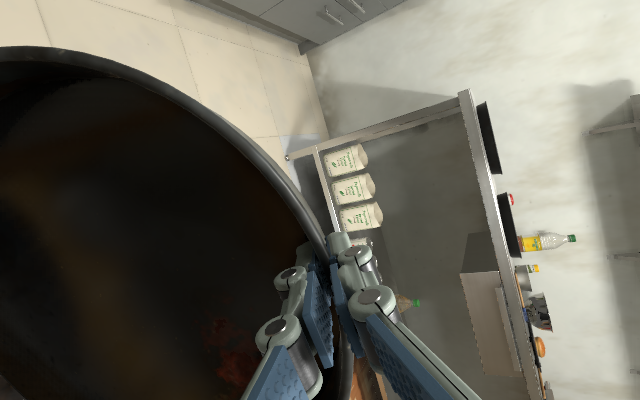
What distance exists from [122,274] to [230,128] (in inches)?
5.76

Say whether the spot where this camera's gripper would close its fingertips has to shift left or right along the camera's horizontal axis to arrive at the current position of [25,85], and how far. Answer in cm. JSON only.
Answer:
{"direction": "left", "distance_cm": 17.9}

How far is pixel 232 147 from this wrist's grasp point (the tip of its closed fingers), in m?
0.09

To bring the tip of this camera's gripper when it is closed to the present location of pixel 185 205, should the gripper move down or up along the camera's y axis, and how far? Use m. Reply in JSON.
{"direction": "up", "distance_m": 0.034}

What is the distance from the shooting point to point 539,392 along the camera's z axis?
126.9 centimetres

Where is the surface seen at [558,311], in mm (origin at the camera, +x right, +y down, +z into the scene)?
(1310, 612, 1723)

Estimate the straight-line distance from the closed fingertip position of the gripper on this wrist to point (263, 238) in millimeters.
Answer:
49

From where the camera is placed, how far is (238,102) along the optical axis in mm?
1412

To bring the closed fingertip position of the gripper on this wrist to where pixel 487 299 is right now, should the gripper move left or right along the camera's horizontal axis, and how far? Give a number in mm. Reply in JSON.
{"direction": "right", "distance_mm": 684}

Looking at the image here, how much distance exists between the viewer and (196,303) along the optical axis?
0.21 m

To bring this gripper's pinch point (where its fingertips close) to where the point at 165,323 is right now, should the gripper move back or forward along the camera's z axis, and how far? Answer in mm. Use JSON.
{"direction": "forward", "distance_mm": 54}

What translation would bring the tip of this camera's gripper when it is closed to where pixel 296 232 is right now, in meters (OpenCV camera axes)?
(-0.019, -0.018, 0.022)

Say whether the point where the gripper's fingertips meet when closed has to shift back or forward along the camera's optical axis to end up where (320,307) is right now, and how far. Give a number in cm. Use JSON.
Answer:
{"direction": "back", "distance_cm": 3.9}

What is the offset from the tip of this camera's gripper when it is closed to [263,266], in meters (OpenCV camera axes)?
(-0.040, 0.005, 0.031)

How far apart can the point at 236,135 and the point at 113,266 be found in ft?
0.48

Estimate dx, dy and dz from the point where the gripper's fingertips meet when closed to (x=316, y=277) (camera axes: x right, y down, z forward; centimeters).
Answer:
(-0.6, -0.2, -2.4)

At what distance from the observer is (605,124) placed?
4.809ft

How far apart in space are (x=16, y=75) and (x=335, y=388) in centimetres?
25.6

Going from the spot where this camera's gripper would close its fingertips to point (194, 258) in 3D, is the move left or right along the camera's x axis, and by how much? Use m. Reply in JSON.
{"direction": "left", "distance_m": 0.086}

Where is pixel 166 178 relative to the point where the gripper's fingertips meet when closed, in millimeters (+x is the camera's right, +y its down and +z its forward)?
(-98, -50, 24)
